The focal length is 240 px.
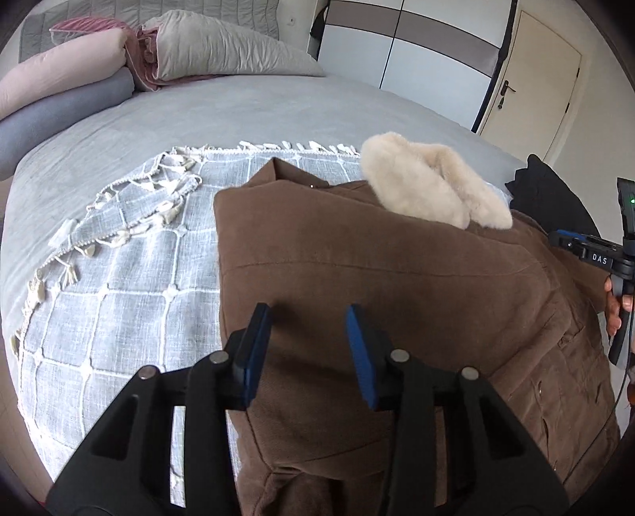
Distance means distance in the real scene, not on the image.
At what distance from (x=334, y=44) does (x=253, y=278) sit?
2.472 m

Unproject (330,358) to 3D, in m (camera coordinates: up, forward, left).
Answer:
(-0.055, 0.118, -0.011)

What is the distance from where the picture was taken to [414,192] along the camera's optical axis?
26.4 cm

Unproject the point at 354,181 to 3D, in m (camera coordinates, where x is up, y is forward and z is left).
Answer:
(0.092, 0.307, -0.059)

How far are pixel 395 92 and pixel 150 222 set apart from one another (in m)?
2.188

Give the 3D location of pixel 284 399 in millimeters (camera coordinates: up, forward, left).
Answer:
(-73, 105, 12)

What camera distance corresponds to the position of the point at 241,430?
98 millimetres

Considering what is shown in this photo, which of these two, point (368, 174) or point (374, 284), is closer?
point (374, 284)

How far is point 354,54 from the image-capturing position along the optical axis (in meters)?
1.629

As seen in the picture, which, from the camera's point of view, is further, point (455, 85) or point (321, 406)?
point (455, 85)

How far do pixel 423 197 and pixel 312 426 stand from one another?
25.9cm

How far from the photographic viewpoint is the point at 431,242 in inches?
7.09

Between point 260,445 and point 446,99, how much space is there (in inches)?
88.00

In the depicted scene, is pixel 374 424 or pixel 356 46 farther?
pixel 356 46

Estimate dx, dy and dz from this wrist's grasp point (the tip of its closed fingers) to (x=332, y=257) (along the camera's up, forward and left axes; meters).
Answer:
(0.032, 0.012, -0.014)

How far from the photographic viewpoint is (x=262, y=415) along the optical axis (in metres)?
0.100

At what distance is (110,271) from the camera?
16.3cm

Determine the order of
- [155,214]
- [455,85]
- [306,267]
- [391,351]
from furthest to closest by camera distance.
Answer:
[455,85] → [155,214] → [306,267] → [391,351]

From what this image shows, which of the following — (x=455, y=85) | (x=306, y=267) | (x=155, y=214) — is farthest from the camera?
(x=455, y=85)

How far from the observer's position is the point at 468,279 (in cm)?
17.2

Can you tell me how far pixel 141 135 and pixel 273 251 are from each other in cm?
44.6

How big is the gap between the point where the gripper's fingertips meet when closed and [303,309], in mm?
6

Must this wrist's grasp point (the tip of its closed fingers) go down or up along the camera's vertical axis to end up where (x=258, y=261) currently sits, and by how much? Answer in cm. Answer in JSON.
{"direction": "up", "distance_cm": 2.9}

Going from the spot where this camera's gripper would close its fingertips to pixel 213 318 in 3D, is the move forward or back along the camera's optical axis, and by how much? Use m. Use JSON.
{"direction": "forward", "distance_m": 0.035}

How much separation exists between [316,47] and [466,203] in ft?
7.884

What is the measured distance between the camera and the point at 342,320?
128 mm

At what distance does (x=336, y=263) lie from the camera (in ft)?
0.465
